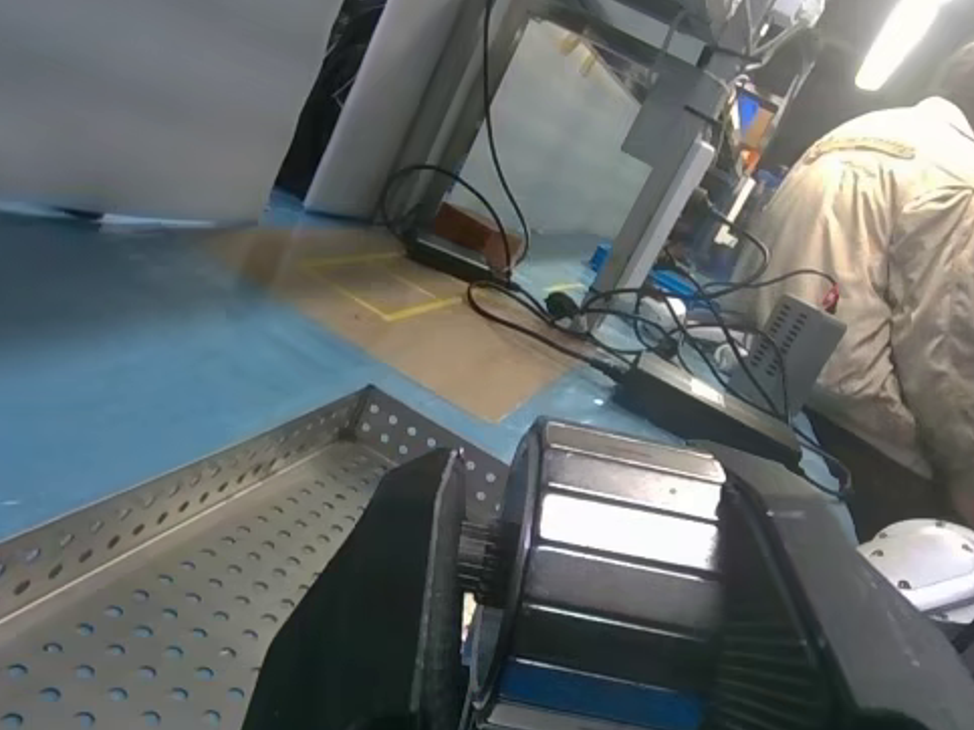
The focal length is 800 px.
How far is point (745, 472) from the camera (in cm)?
9.0
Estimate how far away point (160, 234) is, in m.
0.705
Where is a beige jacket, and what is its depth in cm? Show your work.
Position in the image: (898, 204)
Endpoints: (859, 117), (949, 477)
Apparent span = √((949 − 859)² + (477 − 117)²) = 371 px
True span ≈ 69.7 cm
Depth = focal length × true span / apparent span = 800 × 69.7 / 371 = 150.3 cm
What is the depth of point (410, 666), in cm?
6.0
